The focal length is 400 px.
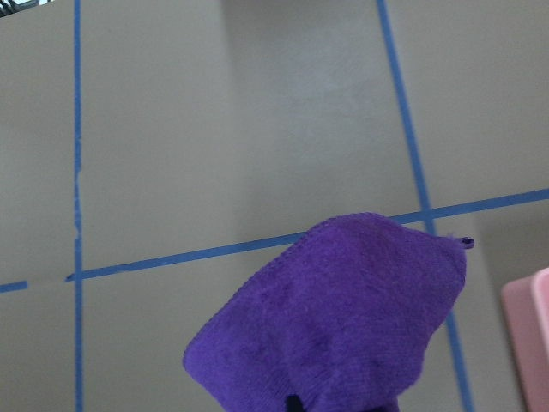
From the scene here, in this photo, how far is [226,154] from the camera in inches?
18.23

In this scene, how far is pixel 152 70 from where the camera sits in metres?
0.511

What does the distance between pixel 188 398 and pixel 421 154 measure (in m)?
0.353

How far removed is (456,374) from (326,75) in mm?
338

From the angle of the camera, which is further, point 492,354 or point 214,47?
point 214,47

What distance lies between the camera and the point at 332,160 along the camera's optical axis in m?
0.434

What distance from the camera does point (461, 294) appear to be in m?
0.380

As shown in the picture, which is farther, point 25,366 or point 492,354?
point 25,366

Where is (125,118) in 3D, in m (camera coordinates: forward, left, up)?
(0.504, 0.190, 0.110)

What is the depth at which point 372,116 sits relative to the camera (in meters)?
0.435

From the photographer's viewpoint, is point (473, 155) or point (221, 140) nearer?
point (473, 155)

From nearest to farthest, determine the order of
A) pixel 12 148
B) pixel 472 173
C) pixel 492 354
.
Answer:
pixel 492 354, pixel 472 173, pixel 12 148

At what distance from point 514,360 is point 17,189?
23.61 inches

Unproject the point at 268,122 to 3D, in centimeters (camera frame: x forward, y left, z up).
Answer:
(46.0, 0.9, 9.6)

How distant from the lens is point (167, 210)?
464 mm

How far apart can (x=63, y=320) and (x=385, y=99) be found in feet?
1.469

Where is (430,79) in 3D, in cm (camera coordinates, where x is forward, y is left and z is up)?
(43.0, -16.8, 13.6)

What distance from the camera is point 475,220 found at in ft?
1.284

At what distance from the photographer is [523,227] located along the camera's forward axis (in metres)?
0.381

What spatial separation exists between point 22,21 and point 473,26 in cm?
61.1

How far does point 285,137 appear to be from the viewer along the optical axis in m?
0.452

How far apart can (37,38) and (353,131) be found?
0.475 metres

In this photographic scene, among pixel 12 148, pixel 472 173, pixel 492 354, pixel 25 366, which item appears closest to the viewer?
pixel 492 354
